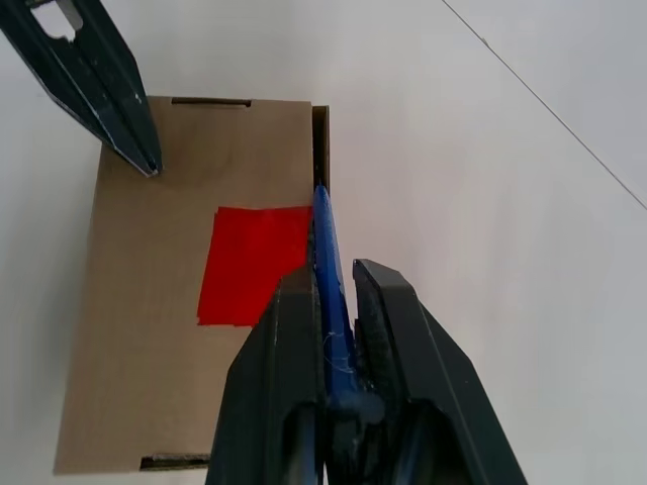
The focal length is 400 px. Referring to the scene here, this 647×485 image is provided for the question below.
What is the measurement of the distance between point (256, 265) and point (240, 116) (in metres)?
0.06

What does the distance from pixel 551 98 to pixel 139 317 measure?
0.28 metres

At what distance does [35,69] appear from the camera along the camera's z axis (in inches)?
4.77

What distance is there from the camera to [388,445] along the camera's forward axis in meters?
0.06

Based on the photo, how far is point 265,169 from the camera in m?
0.14

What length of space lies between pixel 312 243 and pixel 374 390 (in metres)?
0.05

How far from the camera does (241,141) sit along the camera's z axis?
146 millimetres

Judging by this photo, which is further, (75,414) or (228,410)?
(75,414)

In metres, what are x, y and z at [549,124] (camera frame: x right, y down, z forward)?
(0.152, -0.077, 0.258)

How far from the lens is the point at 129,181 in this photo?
0.14 metres

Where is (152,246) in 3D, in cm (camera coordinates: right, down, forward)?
(-5.3, 0.1, 12.9)

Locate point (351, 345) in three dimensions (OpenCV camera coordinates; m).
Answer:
(0.006, 0.018, 0.071)

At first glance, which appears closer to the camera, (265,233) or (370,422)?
(370,422)

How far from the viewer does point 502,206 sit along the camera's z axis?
0.769 feet

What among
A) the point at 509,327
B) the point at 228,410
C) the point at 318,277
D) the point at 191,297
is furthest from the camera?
the point at 509,327

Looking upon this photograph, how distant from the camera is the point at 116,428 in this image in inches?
4.24

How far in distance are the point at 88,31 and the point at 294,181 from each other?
80 mm

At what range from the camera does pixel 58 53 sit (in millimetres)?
121

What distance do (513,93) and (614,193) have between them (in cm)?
9.0

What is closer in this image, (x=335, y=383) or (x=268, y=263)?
(x=335, y=383)

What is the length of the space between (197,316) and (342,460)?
0.241ft

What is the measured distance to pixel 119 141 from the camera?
130mm

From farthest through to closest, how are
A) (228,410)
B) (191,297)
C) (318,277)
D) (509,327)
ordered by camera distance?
(509,327) > (191,297) > (318,277) > (228,410)
